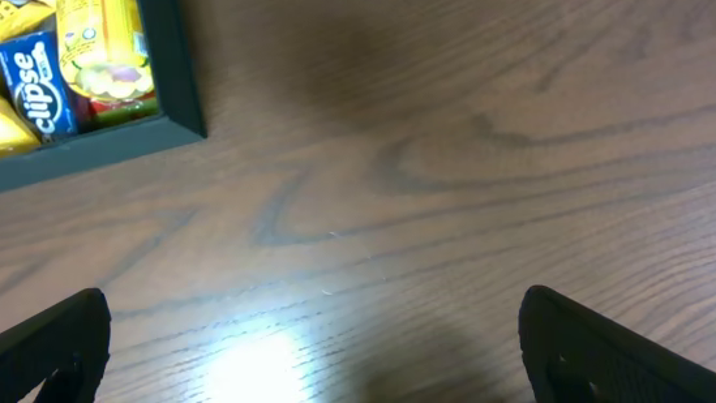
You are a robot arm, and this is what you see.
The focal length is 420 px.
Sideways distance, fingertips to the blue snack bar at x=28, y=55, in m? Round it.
Roughly 0.17 metres left.
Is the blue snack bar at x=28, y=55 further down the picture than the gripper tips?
No.
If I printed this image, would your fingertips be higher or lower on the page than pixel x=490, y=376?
In the image, the fingertips appear higher than pixel x=490, y=376.
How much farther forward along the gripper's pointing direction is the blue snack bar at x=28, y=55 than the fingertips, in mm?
189 millimetres from the fingertips.
